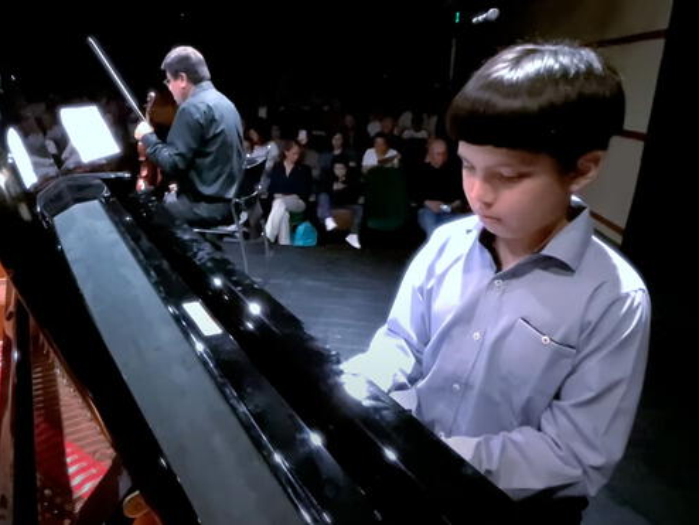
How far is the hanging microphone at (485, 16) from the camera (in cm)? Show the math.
Edges: (472, 23), (499, 9)
Actual size across the view ≈ 23.6 cm
Size in pixels = √((499 - 472)² + (23 - 9)²) = 30 px
Focal length ≈ 510 px
Depth = focal length · actual size / size in pixels = 510 · 23.6 / 30 = 401.2 cm
